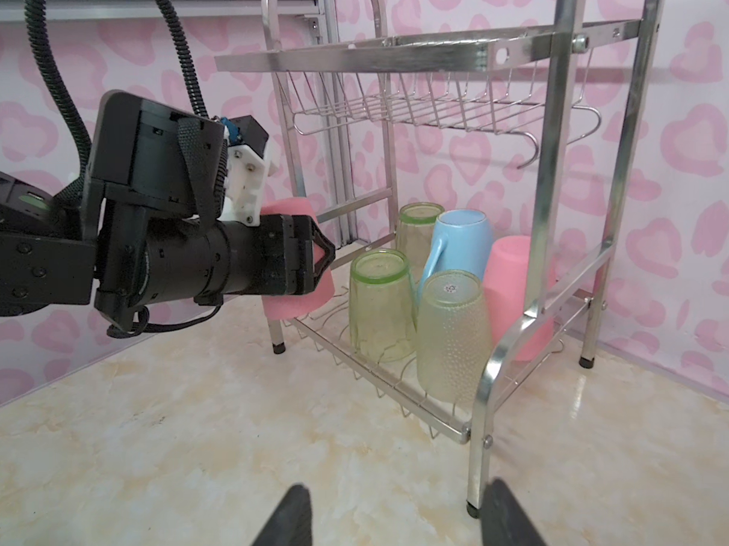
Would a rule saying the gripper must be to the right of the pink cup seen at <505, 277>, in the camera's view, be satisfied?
no

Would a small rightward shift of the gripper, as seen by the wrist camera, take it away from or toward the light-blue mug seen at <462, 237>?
toward

